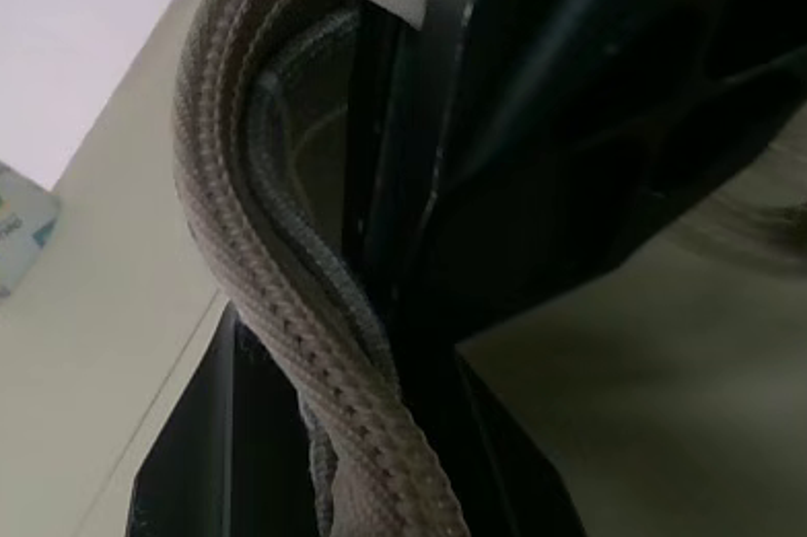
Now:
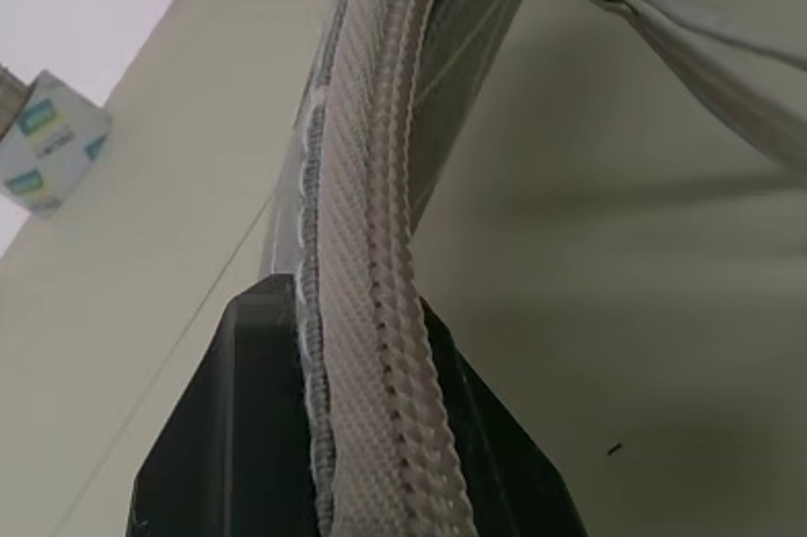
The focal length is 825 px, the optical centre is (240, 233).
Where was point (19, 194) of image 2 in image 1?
out of view
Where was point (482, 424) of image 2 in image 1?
on the gripper
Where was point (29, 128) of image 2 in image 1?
out of view
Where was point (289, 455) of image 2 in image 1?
on the gripper
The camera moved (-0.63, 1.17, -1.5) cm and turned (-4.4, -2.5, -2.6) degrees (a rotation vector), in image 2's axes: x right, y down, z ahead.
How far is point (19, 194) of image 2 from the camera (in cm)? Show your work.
Match in image 1: out of view, so can't triangulate
Depth by eye ≈ 60.7 cm
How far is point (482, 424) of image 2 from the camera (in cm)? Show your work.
Match in image 1: it moves with the camera, so can't triangulate
Depth by eye ≈ 6.6 cm
